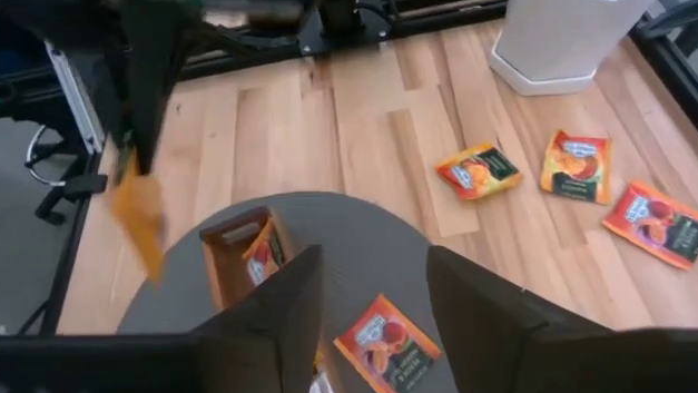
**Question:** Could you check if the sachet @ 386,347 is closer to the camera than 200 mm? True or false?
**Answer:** false

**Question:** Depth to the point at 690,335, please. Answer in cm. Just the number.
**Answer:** 3.7

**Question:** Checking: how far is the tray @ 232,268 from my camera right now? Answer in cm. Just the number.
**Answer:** 37.8

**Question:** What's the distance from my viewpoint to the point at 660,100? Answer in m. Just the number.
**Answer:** 0.414

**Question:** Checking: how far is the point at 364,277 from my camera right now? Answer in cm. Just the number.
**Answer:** 36.5

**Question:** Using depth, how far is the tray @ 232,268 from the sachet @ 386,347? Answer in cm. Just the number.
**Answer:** 17.6

